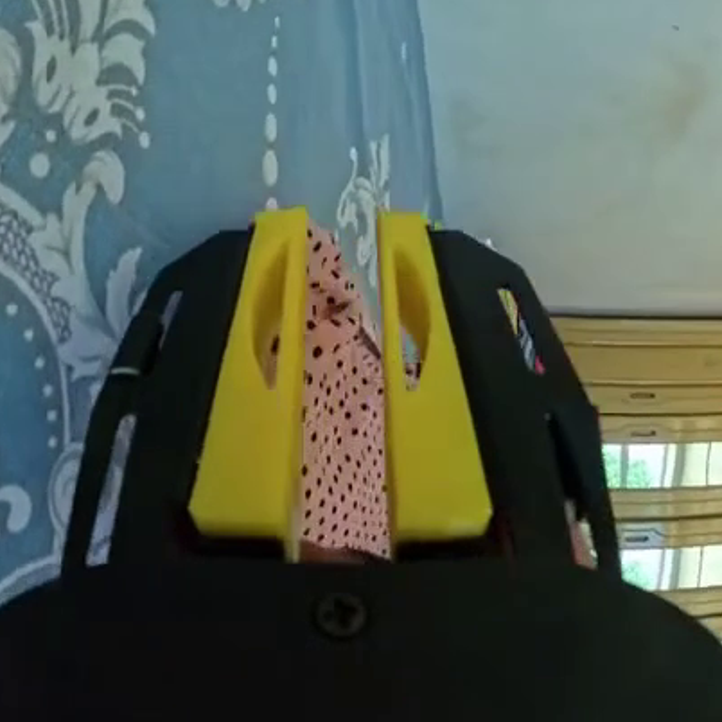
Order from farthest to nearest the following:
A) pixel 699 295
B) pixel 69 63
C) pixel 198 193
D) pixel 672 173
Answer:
pixel 699 295, pixel 672 173, pixel 198 193, pixel 69 63

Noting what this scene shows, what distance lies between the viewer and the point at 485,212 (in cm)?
114.9

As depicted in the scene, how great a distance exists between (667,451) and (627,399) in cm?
26.3

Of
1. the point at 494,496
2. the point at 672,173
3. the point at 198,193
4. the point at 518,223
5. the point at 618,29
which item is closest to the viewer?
the point at 494,496

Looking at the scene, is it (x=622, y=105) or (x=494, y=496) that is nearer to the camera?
(x=494, y=496)

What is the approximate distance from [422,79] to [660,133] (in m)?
0.497

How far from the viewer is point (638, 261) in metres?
1.320

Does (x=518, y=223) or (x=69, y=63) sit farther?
(x=518, y=223)

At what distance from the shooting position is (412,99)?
1.941 ft

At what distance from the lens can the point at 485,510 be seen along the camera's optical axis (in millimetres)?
70

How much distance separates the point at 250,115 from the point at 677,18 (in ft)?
2.319

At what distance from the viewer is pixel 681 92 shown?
67.1 cm

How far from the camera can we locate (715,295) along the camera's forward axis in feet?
4.900

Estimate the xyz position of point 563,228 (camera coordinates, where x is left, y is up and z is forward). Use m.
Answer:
(-0.517, 0.314, 1.189)

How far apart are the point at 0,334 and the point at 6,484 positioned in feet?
0.129

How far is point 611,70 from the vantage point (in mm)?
655

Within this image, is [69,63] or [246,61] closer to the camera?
[69,63]

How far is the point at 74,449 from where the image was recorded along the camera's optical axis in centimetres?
13.7

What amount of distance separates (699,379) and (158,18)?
1.956 m

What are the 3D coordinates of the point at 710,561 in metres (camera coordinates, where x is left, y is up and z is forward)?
(-1.211, -0.780, 1.511)

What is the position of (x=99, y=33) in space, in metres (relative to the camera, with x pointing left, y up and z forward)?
(0.075, 0.089, 0.109)

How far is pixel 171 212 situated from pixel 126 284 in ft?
0.110

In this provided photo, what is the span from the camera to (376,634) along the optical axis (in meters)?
0.054
